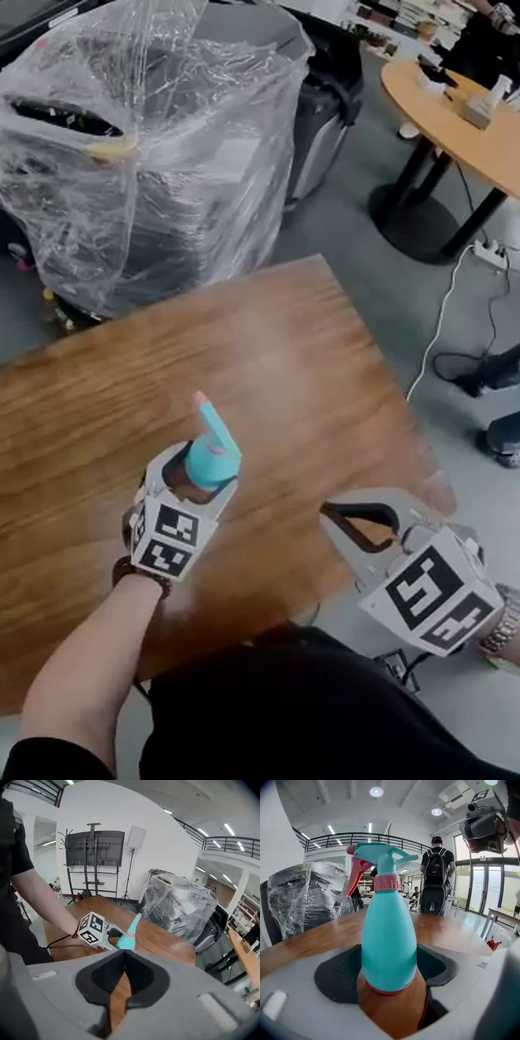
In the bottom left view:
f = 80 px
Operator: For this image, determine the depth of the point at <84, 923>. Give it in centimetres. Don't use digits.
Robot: Twenty-one centimetres.
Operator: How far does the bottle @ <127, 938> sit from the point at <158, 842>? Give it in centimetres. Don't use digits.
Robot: One hundred ninety-eight centimetres.
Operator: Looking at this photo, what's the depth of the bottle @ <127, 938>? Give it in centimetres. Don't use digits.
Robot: Twenty-eight centimetres.
